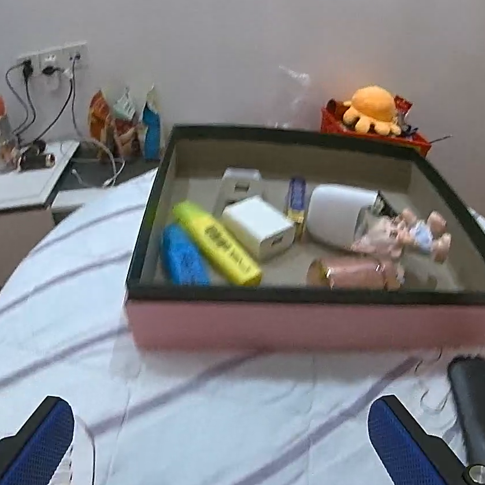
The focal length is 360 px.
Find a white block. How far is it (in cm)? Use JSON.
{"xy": [262, 229], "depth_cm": 27.7}
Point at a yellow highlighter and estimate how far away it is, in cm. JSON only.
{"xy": [211, 237], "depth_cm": 28.0}
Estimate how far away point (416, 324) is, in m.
0.21
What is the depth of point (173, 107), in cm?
105.6
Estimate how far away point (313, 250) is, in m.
0.30
